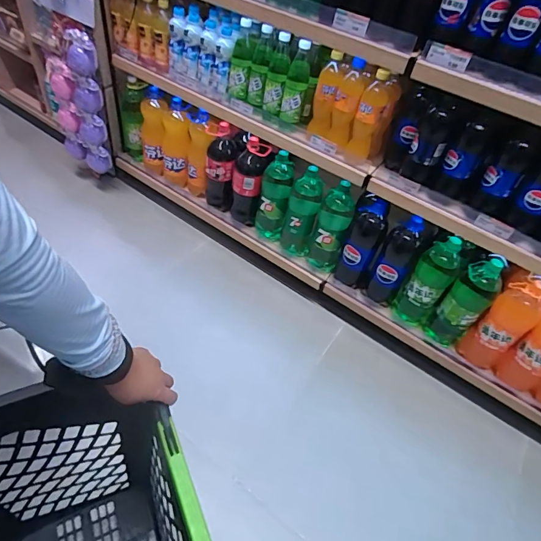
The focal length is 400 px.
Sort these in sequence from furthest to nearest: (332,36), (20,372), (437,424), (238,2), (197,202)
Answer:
1. (197,202)
2. (437,424)
3. (238,2)
4. (332,36)
5. (20,372)

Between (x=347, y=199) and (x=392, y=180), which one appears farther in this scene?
(x=347, y=199)

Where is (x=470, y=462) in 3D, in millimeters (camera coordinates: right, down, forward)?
(546, 523, 1120)

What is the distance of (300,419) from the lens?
3.681ft

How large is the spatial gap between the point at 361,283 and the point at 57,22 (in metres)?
1.36

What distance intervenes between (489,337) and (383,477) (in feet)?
1.51

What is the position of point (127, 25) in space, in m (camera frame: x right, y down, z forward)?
(-0.498, -0.855, 1.336)

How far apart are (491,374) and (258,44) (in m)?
1.18

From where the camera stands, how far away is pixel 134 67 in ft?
4.55

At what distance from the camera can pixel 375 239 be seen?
1.15m

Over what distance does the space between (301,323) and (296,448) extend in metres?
0.40

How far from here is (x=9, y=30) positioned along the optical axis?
1686 mm

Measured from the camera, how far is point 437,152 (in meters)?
0.95

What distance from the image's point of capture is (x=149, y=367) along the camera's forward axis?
569 mm

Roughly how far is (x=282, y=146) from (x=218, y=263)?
524 millimetres

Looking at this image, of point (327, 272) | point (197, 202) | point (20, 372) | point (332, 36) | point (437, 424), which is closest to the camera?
point (20, 372)

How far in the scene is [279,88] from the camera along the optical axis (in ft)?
3.65

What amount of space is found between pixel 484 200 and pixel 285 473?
2.784 ft

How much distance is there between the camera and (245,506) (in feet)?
3.27

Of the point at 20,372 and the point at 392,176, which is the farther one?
the point at 392,176

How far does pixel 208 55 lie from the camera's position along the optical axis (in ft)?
3.92

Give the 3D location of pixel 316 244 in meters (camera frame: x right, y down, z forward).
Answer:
(0.150, -0.086, 1.303)

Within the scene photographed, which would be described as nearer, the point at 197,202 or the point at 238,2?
the point at 238,2
